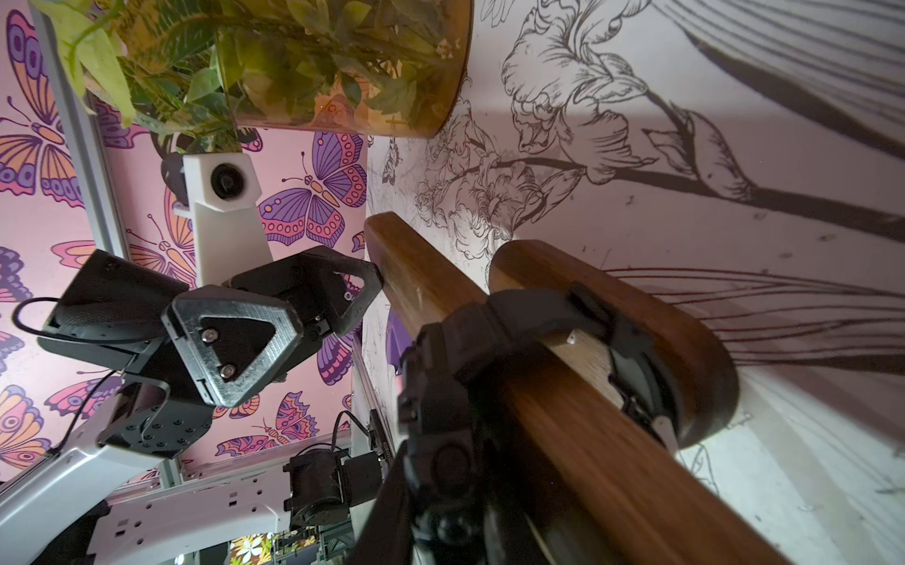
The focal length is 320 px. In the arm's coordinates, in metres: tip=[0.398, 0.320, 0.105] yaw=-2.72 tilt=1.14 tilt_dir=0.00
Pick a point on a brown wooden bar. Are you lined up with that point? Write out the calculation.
Brown wooden bar: at (633, 503)
Going straight down, the gripper lands at: (644, 394)
Offset right in the image: about 0.048 m (as if seen from straight overhead; perspective puts the point's pixel left of the landing spot)
Offset up in the image: about 0.017 m (as if seen from straight overhead; perspective puts the point's pixel below the landing spot)
Image right, in the arm's axes = (cos(yaw), sin(yaw)) = (cos(-2.72), sin(-2.72)) = (-0.912, -0.409)
Image up, in the arm's axes = (-sin(yaw), cos(yaw)) = (0.409, -0.912)
Move = offset right * image right + offset up * image up = 0.048 * (-0.912, -0.409) + 0.017 * (0.409, -0.912) = (-0.037, -0.035) m
Goal = tip + move = (0.398, 0.320) + (-0.037, -0.035) = (0.361, 0.285) m
Length of the move = sqrt((-0.037)^2 + (-0.035)^2) = 0.051 m
Lined up (within 0.02 m)? 0.051 >= 0.02, so no
